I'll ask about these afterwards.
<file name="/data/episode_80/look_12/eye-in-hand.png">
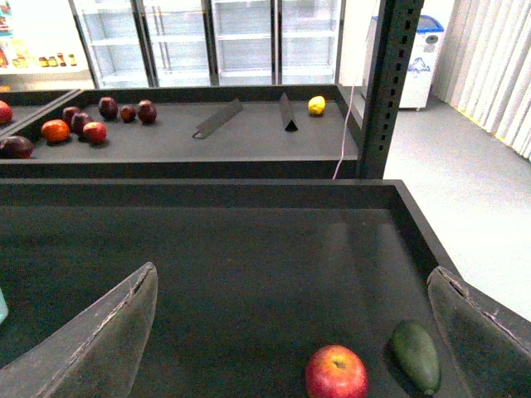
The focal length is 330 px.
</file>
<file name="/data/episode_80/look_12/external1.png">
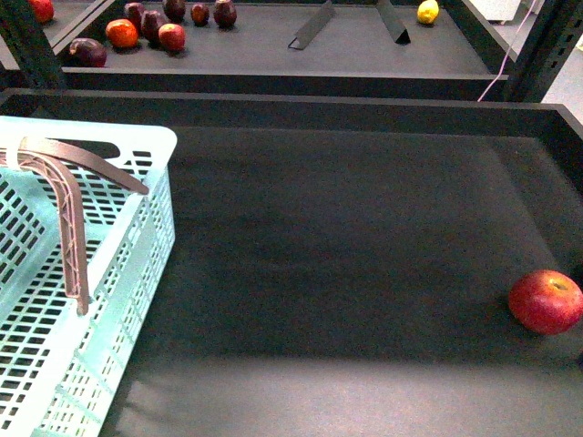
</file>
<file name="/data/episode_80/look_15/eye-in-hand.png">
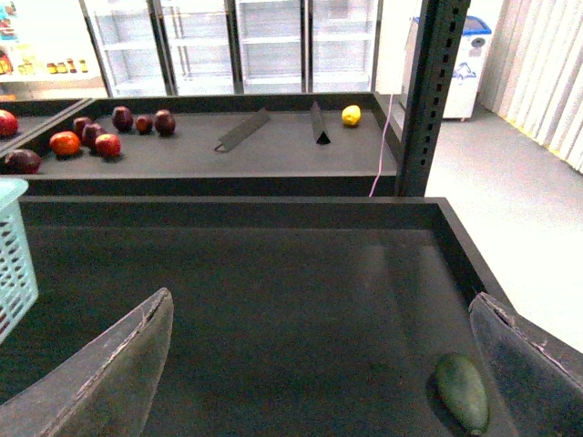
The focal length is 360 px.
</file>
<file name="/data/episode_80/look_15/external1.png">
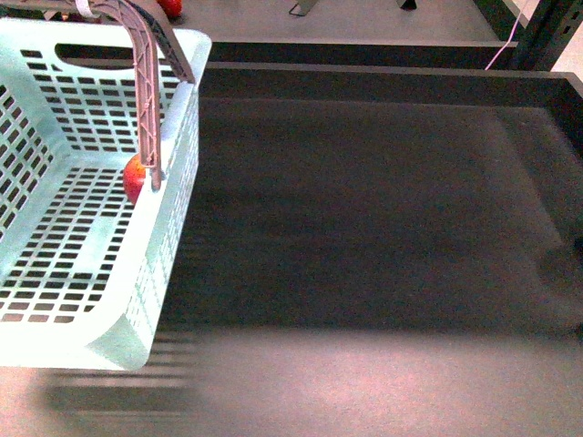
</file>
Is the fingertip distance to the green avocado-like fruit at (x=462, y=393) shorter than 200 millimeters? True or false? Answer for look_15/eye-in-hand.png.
false
